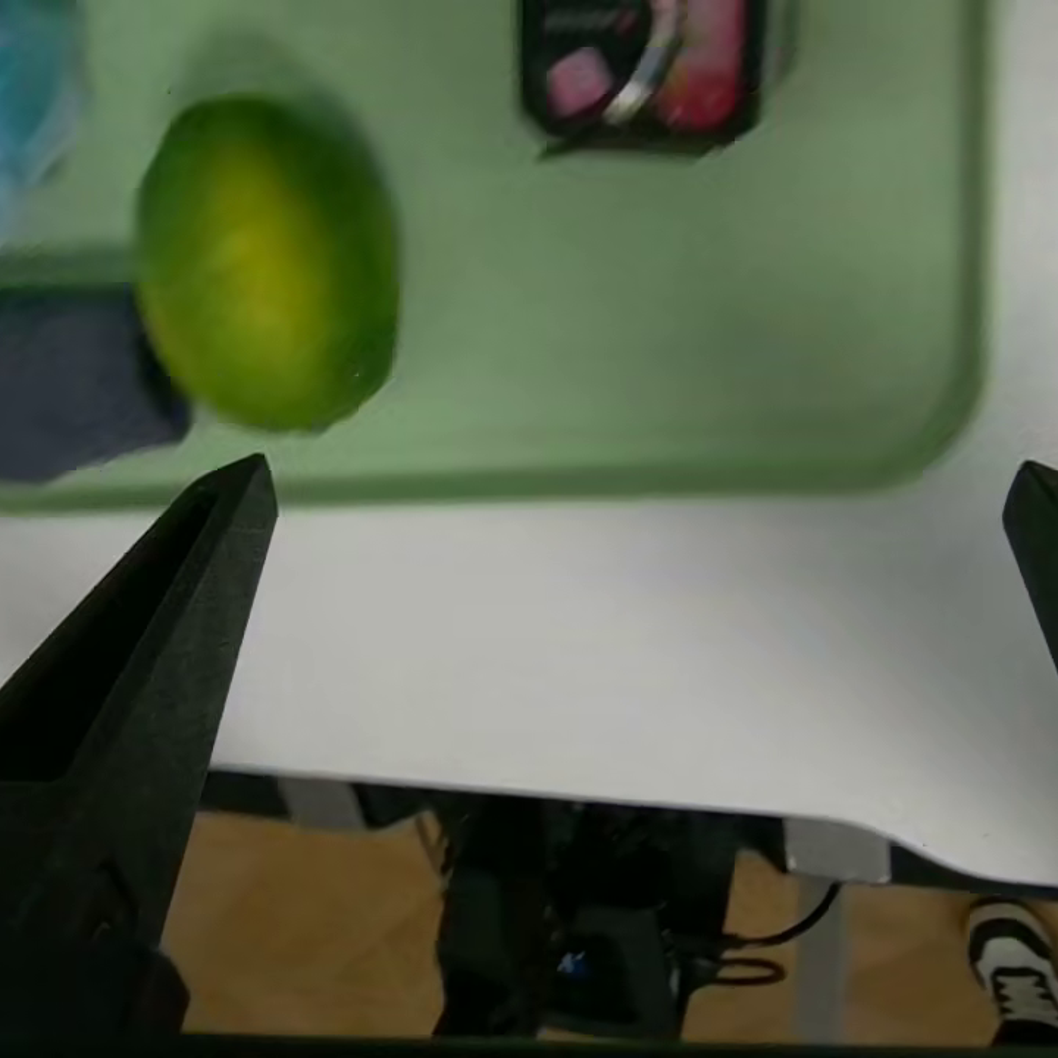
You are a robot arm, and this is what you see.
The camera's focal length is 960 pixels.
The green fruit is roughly six centimetres across.
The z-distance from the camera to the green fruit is twenty-two centimetres.
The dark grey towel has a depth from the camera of twenty-nine centimetres.
